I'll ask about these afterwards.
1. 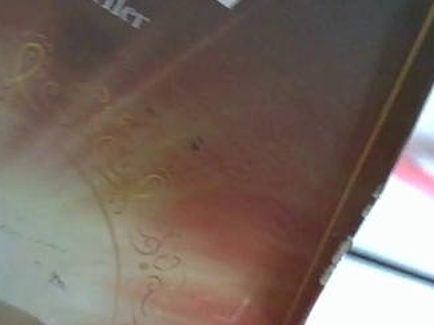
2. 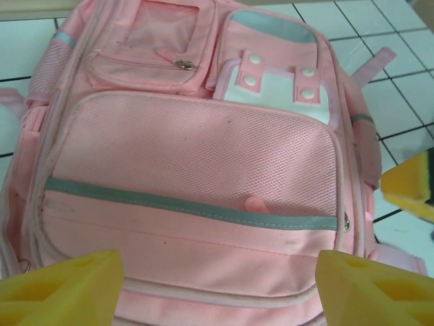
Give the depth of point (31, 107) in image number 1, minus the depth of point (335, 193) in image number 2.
-12.0 cm
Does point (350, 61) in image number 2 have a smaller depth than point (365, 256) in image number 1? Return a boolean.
false
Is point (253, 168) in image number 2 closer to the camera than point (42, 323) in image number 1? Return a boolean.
false
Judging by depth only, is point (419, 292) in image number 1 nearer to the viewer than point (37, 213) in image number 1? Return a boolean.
false
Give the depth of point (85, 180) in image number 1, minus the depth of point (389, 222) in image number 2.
-25.0 cm
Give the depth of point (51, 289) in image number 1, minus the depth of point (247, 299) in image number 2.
-7.6 cm
